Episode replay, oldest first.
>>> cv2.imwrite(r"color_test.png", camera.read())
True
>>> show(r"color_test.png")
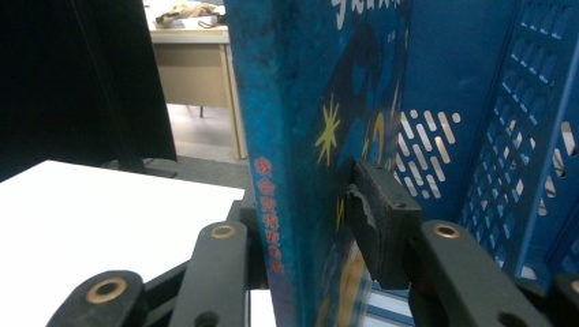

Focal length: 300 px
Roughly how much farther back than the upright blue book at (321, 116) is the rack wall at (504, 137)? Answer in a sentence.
The range offset of the rack wall at (504, 137) beyond the upright blue book at (321, 116) is 0.126 m.
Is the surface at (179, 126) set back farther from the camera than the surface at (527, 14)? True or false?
True.
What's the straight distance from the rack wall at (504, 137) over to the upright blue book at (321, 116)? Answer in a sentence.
The rack wall at (504, 137) and the upright blue book at (321, 116) sit about 0.180 m from each other.
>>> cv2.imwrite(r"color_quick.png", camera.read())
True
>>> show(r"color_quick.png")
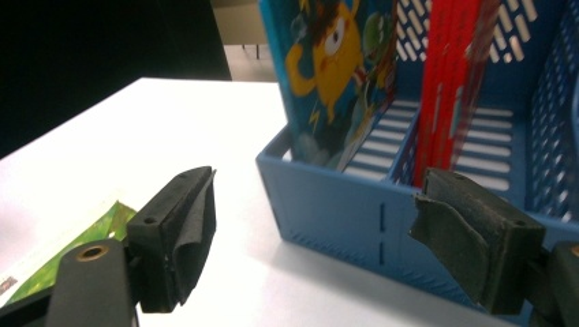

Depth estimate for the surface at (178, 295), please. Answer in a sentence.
The depth at the surface at (178, 295) is 0.072 m.
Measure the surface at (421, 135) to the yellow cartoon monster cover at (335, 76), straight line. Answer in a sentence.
The yellow cartoon monster cover at (335, 76) lies at a distance from the surface at (421, 135) of about 0.083 m.
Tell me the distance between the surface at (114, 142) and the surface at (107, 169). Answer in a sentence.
The segment joining the surface at (114, 142) and the surface at (107, 169) has a length of 0.069 m.
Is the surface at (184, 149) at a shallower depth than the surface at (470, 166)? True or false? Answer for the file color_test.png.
False.
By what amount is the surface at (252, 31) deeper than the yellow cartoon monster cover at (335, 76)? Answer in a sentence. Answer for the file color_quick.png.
Seen from the camera, the surface at (252, 31) lies further off than the yellow cartoon monster cover at (335, 76) by about 1.473 m.
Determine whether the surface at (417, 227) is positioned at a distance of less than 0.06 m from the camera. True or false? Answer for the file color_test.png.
False.
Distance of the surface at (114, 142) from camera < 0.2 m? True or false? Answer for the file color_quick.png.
False.
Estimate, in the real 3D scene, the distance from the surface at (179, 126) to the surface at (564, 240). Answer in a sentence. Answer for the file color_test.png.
distance from the surface at (179, 126) to the surface at (564, 240) is roughly 2.296 m
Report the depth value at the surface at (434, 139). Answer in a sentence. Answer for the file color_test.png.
The distance from the camera to the surface at (434, 139) comes out to 0.250 m.
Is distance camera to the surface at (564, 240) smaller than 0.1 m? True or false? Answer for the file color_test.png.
False.
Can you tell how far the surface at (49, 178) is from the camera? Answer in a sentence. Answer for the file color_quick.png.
The surface at (49, 178) appears at a camera distance of 0.392 m.
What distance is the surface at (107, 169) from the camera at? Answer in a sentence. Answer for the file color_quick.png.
In camera coordinates, the surface at (107, 169) has a depth of 0.386 m.
